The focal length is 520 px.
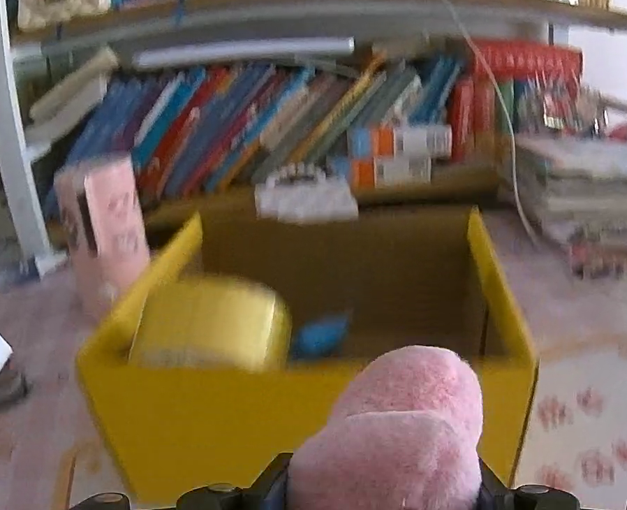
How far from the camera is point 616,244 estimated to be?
578mm

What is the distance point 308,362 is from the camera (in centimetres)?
42.7

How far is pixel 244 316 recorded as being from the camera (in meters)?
0.260

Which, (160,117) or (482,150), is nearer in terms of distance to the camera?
(160,117)

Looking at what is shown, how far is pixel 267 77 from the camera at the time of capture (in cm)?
72.6

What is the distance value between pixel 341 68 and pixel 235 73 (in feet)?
0.497

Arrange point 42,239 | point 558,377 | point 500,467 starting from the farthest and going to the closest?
point 42,239 → point 558,377 → point 500,467

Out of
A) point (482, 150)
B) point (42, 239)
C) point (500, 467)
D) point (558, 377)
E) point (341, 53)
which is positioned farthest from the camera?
point (482, 150)

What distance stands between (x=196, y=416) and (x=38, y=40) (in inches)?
22.85

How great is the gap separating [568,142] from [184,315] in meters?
0.602

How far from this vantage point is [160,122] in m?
0.725

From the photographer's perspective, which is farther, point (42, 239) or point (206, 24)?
point (206, 24)

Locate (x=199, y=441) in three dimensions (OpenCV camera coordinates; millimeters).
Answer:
(-65, 99, 269)

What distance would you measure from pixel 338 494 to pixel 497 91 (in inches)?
32.21

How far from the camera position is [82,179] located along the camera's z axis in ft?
1.502

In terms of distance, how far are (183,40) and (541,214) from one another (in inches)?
22.59

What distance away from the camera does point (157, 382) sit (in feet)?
0.832

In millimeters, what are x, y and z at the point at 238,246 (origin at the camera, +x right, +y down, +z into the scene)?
(-65, -8, 453)

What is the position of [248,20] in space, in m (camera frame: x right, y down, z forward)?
(-0.108, -0.366, 0.752)

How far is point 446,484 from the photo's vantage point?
0.093 metres

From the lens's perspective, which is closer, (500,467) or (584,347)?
(500,467)

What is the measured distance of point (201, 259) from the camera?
45.4cm

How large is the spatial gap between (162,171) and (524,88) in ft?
1.932
